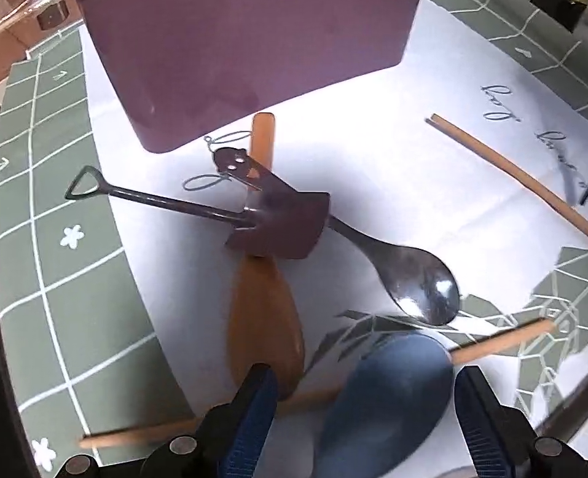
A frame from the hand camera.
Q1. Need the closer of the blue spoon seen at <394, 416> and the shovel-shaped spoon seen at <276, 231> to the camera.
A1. Closer: the blue spoon

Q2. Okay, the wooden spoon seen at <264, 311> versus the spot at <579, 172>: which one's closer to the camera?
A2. Closer: the wooden spoon seen at <264, 311>

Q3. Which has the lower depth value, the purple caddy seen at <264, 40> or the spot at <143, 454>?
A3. Looks like the spot at <143, 454>.

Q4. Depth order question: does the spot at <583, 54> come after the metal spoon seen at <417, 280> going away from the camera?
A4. Yes

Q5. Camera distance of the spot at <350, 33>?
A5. The depth is 19.0 centimeters.

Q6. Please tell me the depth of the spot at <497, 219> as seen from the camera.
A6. Looks like 16.6 centimeters.

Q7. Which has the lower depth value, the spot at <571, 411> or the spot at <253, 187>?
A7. The spot at <571, 411>, it seems.

